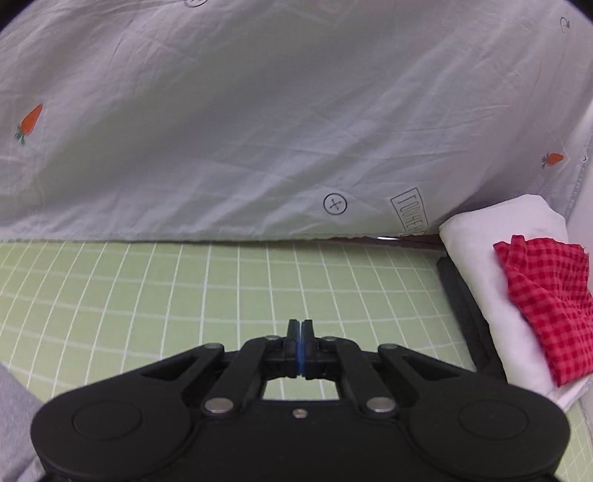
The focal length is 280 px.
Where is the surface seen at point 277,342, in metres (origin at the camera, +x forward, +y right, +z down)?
(0.100, -0.010, 0.032)

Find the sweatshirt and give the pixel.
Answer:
(15, 419)

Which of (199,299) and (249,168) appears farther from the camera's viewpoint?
(249,168)

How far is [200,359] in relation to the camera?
0.077 m

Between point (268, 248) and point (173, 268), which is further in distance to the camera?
point (268, 248)

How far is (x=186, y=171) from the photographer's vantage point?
0.961 ft

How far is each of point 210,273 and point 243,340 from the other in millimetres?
77

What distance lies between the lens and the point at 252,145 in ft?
1.009

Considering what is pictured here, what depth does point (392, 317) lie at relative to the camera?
0.271 meters

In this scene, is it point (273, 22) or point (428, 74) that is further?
point (428, 74)

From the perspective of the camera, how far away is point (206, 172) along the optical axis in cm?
29.8

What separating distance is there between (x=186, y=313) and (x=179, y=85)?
0.876ft

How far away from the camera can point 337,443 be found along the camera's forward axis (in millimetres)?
44

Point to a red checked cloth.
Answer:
(549, 304)

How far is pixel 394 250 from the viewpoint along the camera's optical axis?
1.150 ft

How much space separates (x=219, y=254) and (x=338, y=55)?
27.1 cm

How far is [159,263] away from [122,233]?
0.069 metres

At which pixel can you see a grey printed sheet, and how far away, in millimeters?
(259, 130), 307 millimeters

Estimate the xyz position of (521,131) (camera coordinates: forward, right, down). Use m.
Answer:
(0.301, 0.346, -0.200)

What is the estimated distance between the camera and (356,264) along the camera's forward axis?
0.314 m
